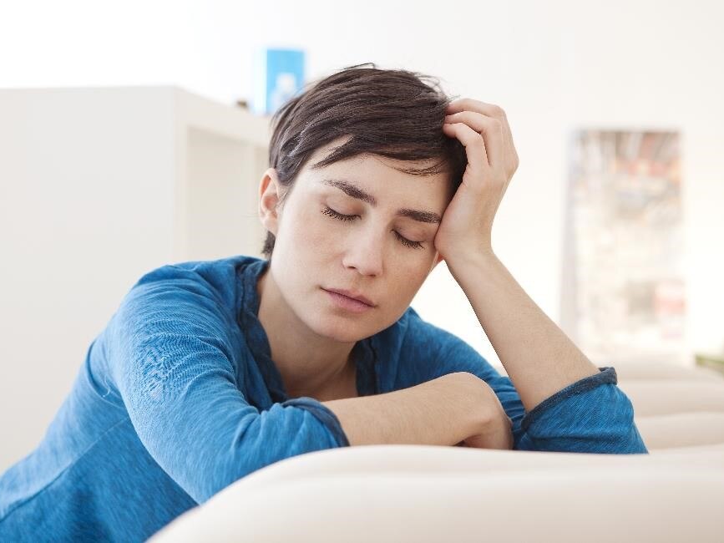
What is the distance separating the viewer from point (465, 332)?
4504 mm

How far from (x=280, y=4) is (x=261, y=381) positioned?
3692 mm

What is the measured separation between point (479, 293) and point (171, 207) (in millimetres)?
941

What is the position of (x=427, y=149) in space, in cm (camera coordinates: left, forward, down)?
(-9, 112, -17)

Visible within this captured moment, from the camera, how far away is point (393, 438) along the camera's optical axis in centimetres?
82

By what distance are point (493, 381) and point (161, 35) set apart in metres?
3.73

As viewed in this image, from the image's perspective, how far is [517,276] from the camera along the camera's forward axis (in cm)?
452

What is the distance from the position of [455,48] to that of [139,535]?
3823 mm

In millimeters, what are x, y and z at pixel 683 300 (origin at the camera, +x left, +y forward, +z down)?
(-1719, 4372, 154)

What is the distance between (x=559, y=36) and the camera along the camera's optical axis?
448 centimetres

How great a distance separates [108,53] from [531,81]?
2307 millimetres

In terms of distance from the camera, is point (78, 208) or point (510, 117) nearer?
point (78, 208)

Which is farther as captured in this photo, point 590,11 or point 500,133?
point 590,11

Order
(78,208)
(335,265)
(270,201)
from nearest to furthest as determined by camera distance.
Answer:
(335,265) → (270,201) → (78,208)

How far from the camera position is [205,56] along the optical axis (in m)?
4.51

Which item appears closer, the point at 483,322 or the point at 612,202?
the point at 483,322

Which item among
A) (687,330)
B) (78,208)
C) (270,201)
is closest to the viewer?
(270,201)

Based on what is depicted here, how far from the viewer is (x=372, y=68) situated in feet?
3.99

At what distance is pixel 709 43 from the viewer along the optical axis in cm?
442

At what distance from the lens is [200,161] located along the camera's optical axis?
223 centimetres

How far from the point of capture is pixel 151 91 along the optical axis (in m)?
1.89

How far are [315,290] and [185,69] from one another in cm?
371

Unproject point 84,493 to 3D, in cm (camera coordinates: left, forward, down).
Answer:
(38, 112, 30)
